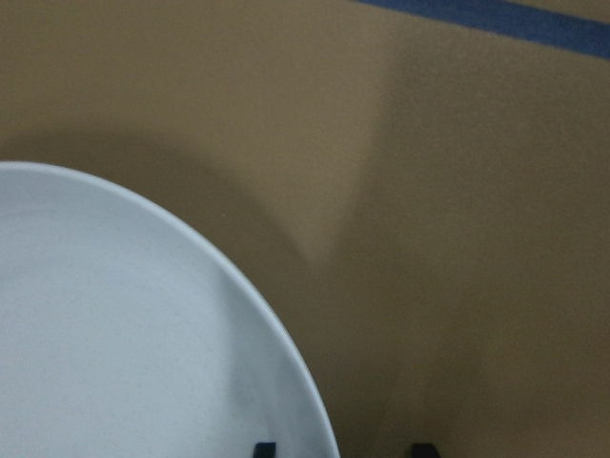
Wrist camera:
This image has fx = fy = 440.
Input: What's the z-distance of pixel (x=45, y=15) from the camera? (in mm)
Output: 167
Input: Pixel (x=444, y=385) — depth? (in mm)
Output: 149
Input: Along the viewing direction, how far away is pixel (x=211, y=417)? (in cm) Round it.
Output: 16
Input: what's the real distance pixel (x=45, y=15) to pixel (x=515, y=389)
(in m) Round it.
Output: 0.22
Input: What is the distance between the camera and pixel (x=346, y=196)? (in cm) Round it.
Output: 15
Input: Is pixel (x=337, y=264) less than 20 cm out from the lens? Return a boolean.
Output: true
